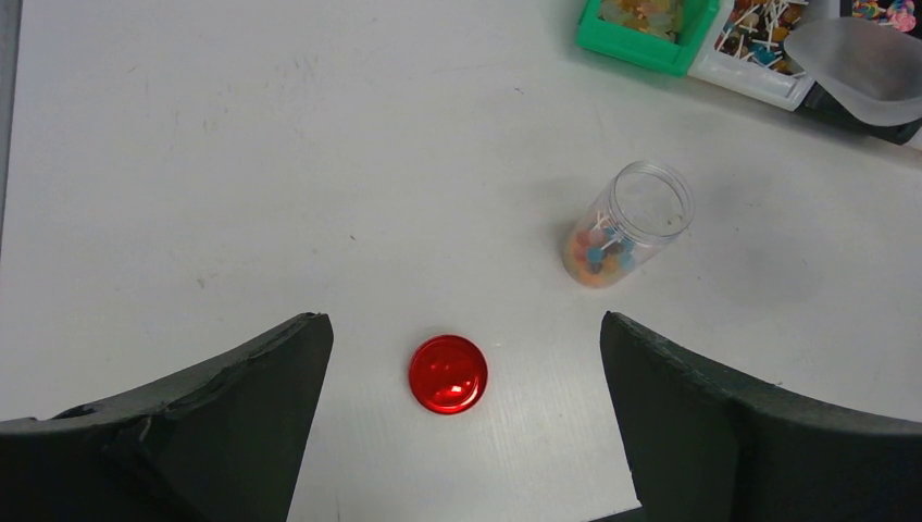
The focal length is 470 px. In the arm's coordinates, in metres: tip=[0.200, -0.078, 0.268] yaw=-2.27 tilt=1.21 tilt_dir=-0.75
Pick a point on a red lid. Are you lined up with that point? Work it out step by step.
Red lid: at (449, 363)
Going straight down, the gripper lands at: (431, 385)
Error right in the picture ≈ 0.015 m
Error up in the picture ≈ 0.018 m
Picture right, in the arm's axes = (cos(yaw), sin(yaw)) = (cos(-2.27), sin(-2.27)) = (-0.644, -0.765)
Picture up, in the arm's axes = (-sin(yaw), cos(yaw)) = (0.765, -0.644)
Move = error right × picture right + error up × picture up = 0.015 × (-0.644, -0.765) + 0.018 × (0.765, -0.644) = (0.004, -0.023) m
New position = tip + move = (0.200, -0.078) + (0.004, -0.023) = (0.204, -0.101) m
Length of the move = √(0.004² + (-0.023)²) = 0.023 m
Lined up (within 0.02 m)? 0.023 ≥ 0.02, so no
